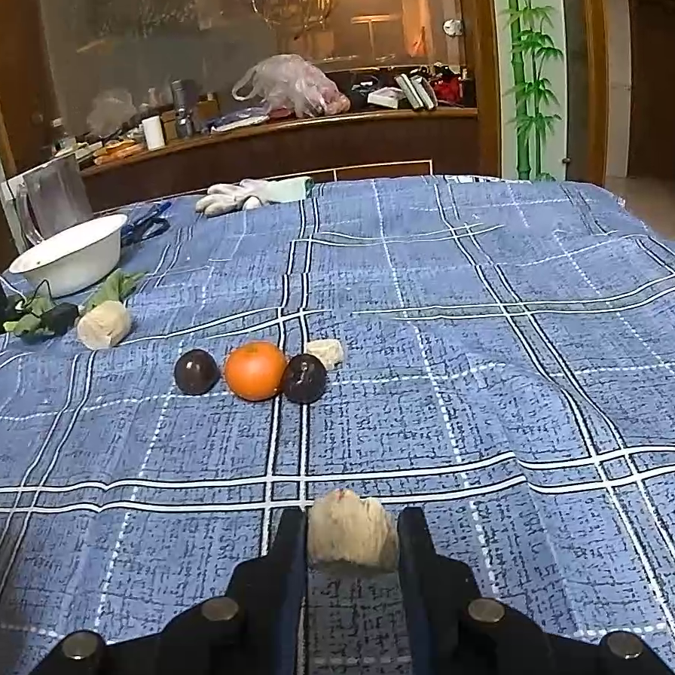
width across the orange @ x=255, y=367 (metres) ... 0.03
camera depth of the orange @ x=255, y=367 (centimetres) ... 25
